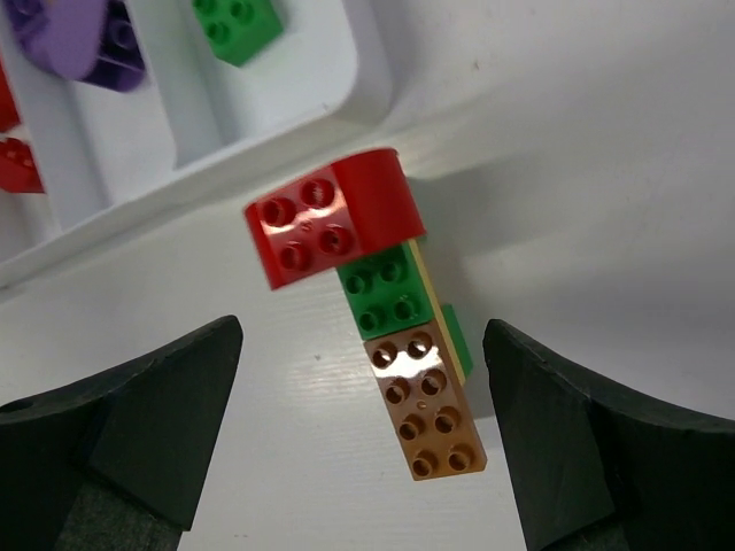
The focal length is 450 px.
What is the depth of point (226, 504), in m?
0.287
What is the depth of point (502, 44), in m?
0.190
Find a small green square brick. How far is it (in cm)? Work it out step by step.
Location: (238, 28)
Opposite edges: (204, 33), (280, 33)
Size in the image = 280 - 204 = 76 px
Actual size ≈ 3.6 cm
Depth = focal length * actual size / size in the image = 450 * 3.6 / 76 = 21.3 cm
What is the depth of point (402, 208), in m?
0.151
